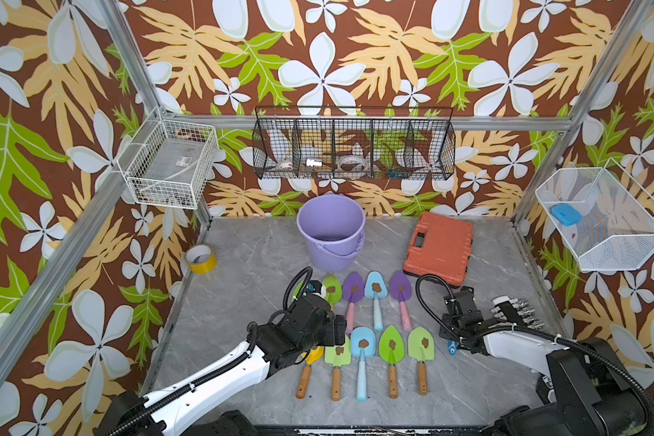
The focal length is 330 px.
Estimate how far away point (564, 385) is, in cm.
46.2
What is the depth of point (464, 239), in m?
1.094
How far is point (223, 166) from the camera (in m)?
1.081
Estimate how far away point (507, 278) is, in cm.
106.1
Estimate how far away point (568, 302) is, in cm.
99.3
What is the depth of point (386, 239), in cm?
116.5
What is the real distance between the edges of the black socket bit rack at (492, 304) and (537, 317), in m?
0.134
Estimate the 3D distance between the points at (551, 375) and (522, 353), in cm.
8.7
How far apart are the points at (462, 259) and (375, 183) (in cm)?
39.1
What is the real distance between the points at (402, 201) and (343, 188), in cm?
22.7
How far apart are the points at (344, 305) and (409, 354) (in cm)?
23.7
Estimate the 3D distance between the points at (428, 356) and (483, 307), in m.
0.246
